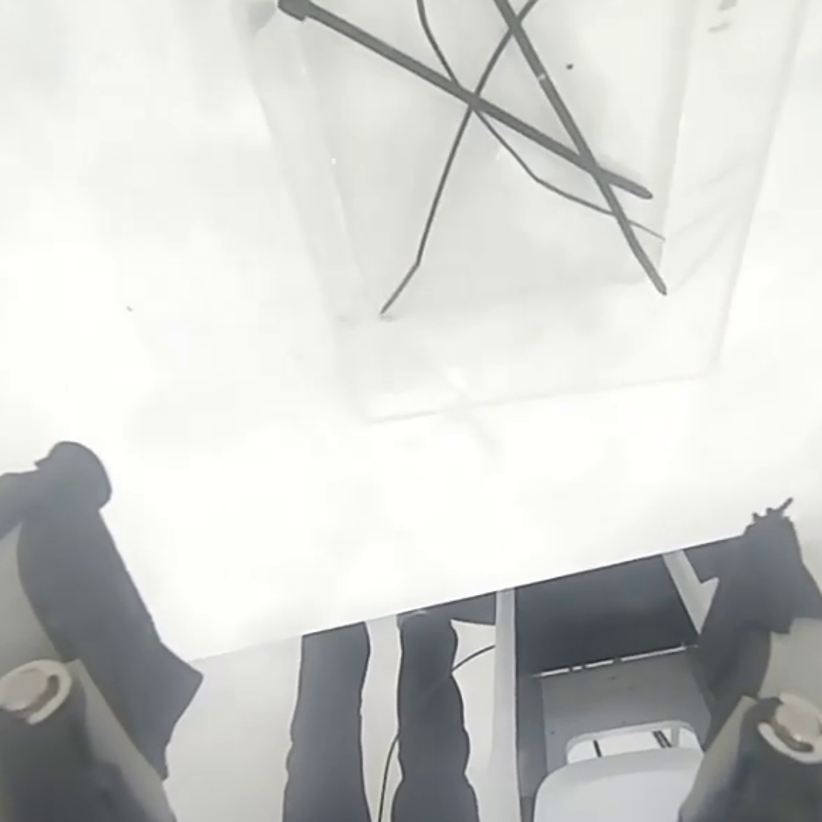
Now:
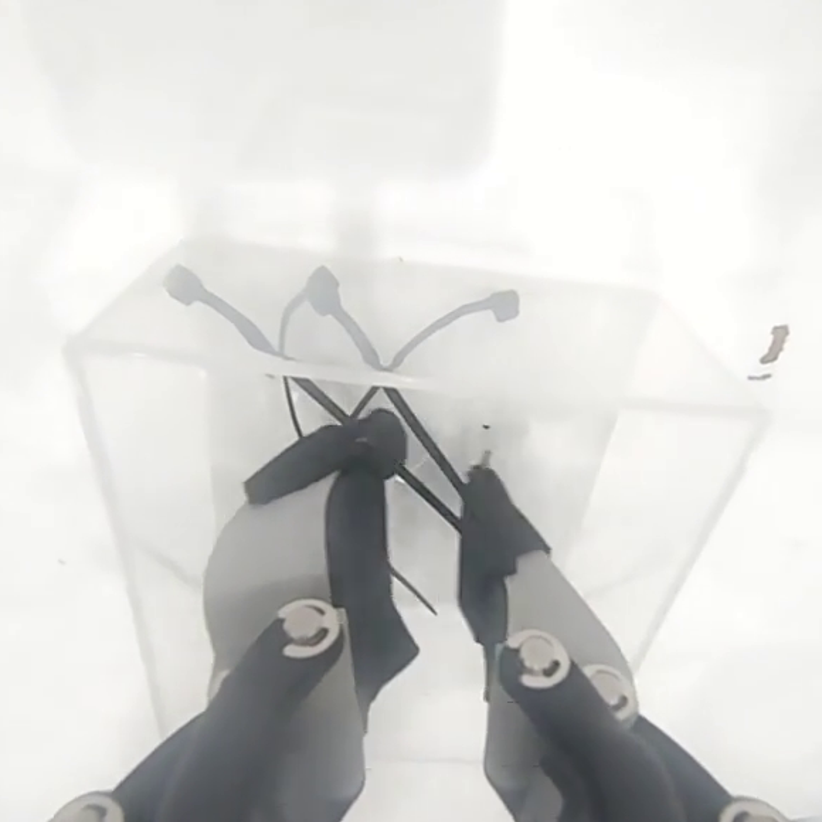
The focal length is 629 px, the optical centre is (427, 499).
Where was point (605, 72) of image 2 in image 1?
out of view
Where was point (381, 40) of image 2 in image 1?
out of view
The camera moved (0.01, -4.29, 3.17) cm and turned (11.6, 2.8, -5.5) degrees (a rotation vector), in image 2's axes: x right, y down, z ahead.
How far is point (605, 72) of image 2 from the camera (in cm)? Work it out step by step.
In image 1: out of view, so can't triangulate
Estimated depth ≈ 9.8 cm
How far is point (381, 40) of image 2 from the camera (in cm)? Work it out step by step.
In image 1: out of view, so can't triangulate
Estimated depth ≈ 9.5 cm
